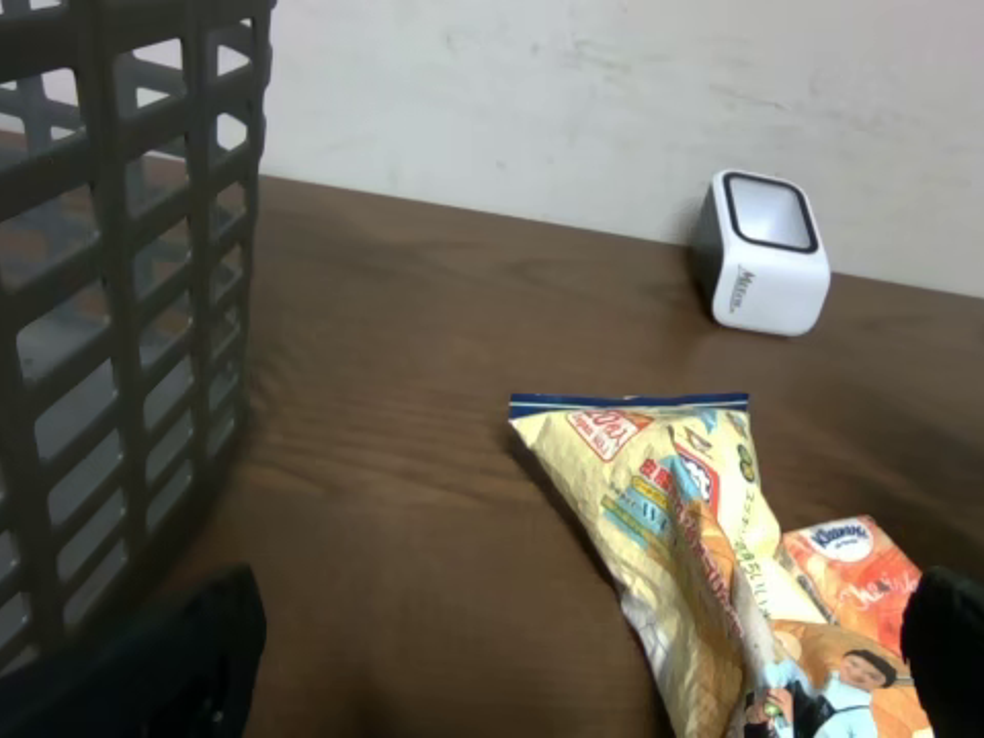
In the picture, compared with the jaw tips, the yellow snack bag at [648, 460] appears higher.
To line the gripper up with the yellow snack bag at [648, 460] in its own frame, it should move 1.1 in to the right and 3.7 in down.
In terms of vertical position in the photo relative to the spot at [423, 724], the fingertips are further up.
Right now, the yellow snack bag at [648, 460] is 7.9 in from the gripper tips.
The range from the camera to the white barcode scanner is 19.6 in.
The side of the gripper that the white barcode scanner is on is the right.
